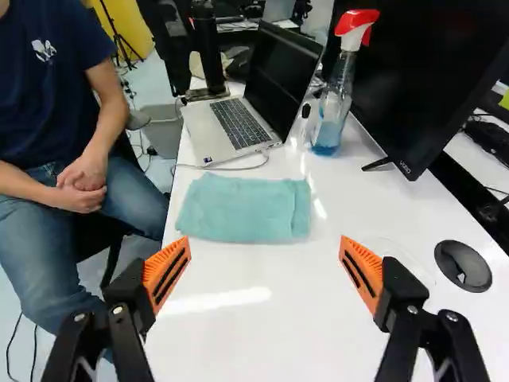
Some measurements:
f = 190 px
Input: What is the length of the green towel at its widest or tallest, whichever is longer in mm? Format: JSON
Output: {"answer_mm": 243}
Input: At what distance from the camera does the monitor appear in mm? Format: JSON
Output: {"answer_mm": 301}
